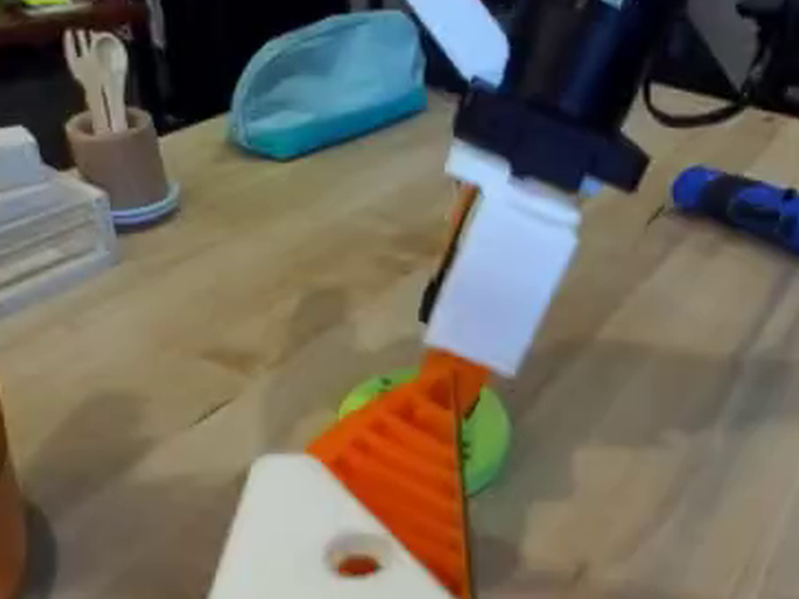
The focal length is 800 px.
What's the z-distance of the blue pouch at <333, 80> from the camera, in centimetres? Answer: roughly 72.0 cm
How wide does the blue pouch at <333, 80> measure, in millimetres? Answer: roughly 99 mm
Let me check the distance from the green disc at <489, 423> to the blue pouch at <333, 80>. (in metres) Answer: roughly 0.437 m
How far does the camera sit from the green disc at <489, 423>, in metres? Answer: roughly 0.411 m
